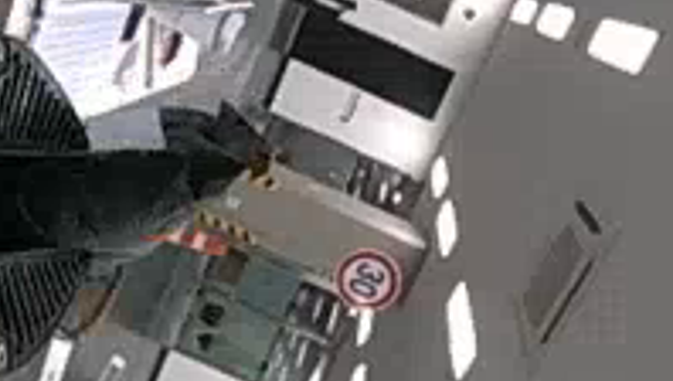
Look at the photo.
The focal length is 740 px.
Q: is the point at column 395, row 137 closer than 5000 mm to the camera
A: No.
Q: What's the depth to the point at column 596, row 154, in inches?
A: 174.5 in.
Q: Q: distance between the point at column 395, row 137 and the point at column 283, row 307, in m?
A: 3.318 m.
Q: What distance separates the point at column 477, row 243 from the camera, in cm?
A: 606.6 cm.
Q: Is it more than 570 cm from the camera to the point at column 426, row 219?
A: Yes.
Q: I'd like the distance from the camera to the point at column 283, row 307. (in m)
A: 11.220 m.
